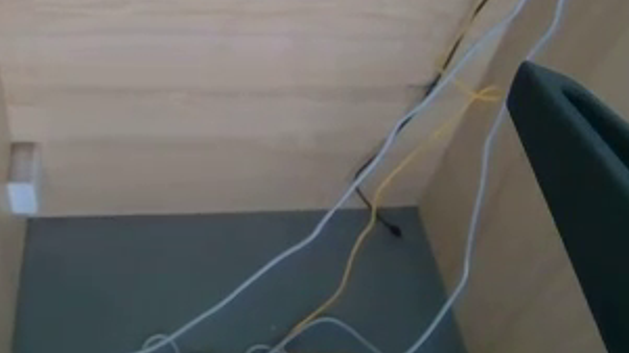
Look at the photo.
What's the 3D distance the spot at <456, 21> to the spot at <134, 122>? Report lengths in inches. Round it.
20 inches
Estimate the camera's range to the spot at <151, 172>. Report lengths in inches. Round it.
47 inches
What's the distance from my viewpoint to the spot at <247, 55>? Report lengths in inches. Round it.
40 inches
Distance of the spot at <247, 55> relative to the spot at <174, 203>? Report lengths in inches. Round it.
15 inches
